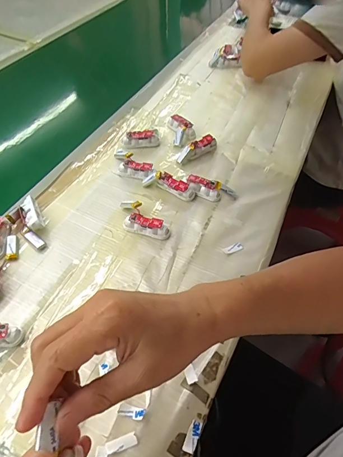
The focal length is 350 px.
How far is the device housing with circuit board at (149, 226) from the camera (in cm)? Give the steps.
Edge pixels: (123, 220), (170, 234)
Real size ≈ 6.3 cm
Size in the image = √((170 - 123)² + (234 - 220)²) = 49 px
Depth = focal length × real size / size in the image = 350 × 6.3 / 49 = 45.0 cm
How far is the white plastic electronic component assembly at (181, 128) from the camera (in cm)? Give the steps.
Edge pixels: (174, 114), (185, 145)
Real size ≈ 5.6 cm
Size in the image = √((185 - 174)² + (145 - 114)²) = 33 px
Depth = focal length × real size / size in the image = 350 × 5.6 / 33 = 59.4 cm
